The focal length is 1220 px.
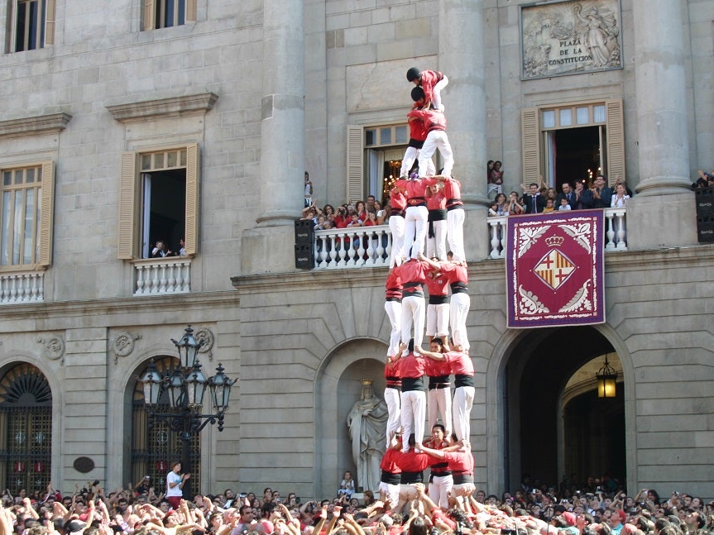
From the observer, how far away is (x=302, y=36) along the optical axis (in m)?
31.5

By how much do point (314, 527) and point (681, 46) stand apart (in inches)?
643

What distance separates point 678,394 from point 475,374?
15.1ft

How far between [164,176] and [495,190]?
1127cm

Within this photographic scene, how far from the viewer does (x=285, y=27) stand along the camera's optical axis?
3122cm

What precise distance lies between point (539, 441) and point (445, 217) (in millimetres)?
15292

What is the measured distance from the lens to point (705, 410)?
1014 inches

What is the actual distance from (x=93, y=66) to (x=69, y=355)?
26.9ft

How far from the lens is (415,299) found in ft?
63.3

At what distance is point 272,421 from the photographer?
29.5 metres

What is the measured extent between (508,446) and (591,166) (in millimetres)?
7640

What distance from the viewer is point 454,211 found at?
65.3ft

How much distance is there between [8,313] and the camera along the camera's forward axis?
1358 inches

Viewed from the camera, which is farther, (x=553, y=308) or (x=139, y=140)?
(x=139, y=140)

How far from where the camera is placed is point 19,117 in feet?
115

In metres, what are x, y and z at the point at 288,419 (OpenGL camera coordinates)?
(-1.65, -3.67, -29.36)

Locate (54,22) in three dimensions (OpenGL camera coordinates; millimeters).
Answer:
(-8825, 7136, -35617)

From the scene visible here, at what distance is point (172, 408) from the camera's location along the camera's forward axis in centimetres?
2294

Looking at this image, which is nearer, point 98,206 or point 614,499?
point 614,499

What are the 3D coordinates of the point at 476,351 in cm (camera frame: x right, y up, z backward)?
(272, -191, -2788)

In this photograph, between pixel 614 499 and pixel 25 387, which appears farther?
pixel 25 387

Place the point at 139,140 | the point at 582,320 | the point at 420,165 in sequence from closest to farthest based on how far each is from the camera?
the point at 420,165 < the point at 582,320 < the point at 139,140

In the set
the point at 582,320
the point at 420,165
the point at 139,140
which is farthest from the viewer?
the point at 139,140
